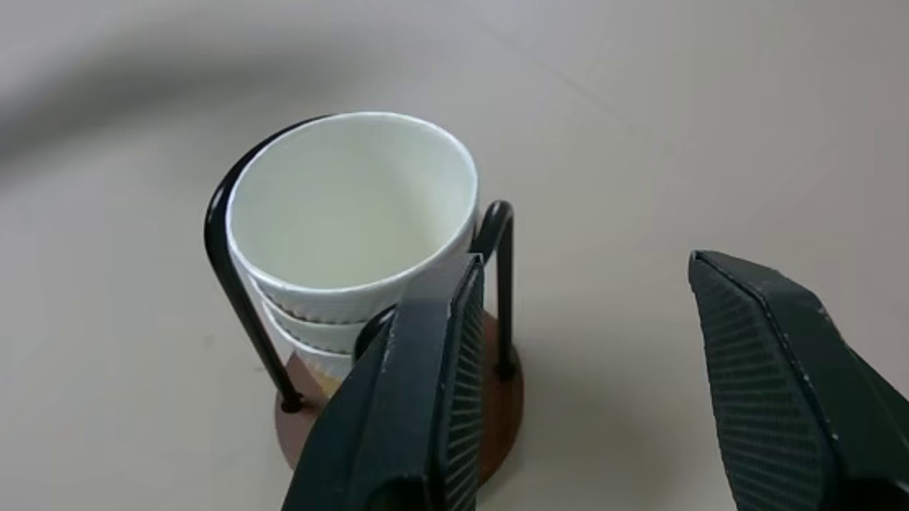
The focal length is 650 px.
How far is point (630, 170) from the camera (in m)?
0.373
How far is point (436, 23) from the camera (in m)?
0.481
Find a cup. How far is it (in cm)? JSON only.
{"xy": [355, 201], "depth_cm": 23.1}
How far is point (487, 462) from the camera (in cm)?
25.3
